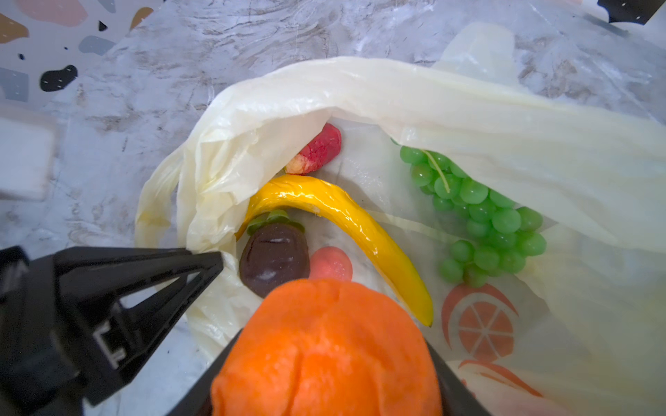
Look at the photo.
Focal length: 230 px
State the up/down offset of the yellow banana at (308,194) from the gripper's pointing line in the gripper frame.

5 millimeters up in the tool frame.

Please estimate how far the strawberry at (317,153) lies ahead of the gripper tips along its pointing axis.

About 152 millimeters, forward only.

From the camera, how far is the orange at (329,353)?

58 millimeters.

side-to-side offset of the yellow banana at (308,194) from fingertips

For the yellow banana at (308,194): 19 millimeters left.

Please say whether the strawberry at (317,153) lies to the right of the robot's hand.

Nope.

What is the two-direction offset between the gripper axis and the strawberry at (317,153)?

Move the gripper 11 millimeters left and 32 millimeters up.

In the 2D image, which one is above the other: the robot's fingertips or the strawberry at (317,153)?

In the 2D image, the strawberry at (317,153) is above the robot's fingertips.

